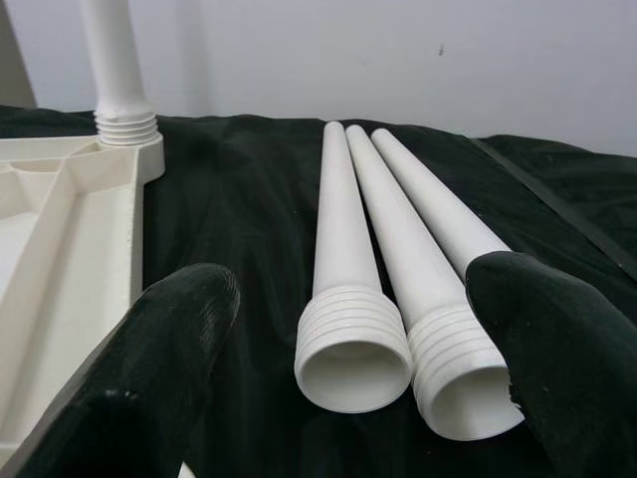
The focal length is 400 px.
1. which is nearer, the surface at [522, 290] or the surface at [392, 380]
surface at [522, 290]
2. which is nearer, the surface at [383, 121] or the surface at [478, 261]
surface at [478, 261]
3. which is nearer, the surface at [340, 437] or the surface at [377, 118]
surface at [340, 437]
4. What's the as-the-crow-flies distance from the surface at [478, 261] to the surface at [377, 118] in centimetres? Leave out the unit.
50
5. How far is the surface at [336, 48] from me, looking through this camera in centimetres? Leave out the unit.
52
